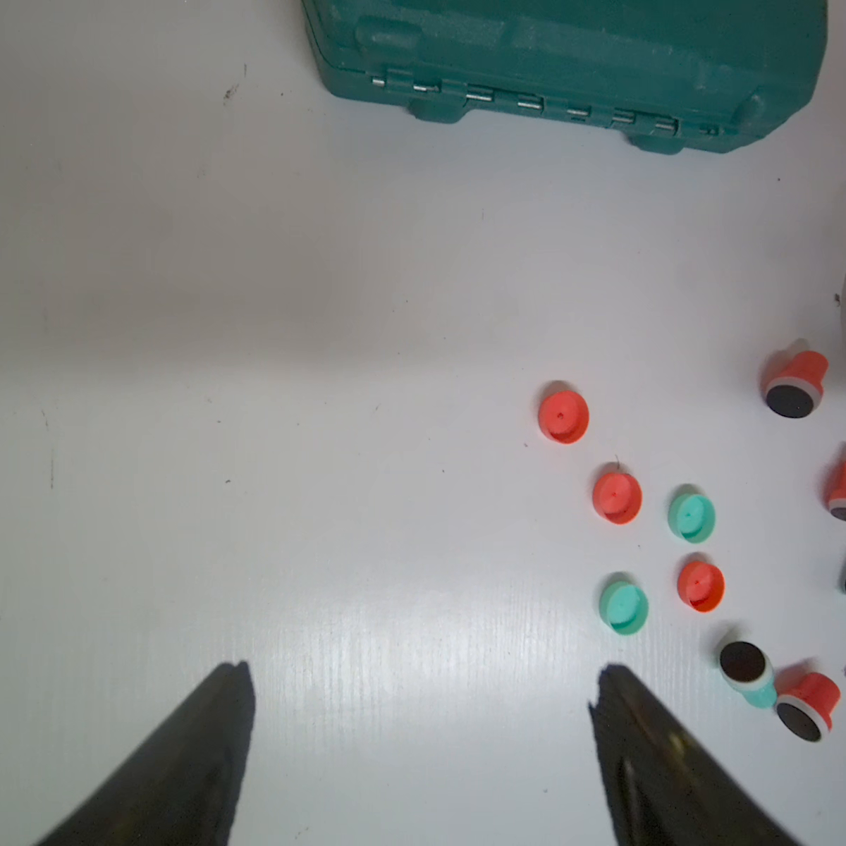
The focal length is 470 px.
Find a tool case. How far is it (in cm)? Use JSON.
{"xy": [696, 75], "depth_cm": 21.1}
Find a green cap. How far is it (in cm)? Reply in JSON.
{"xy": [691, 509], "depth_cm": 27.5}
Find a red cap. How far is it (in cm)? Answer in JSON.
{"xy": [564, 412], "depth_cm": 25.3}
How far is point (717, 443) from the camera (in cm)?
28.0
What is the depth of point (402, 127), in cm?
23.1
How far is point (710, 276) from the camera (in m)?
0.28
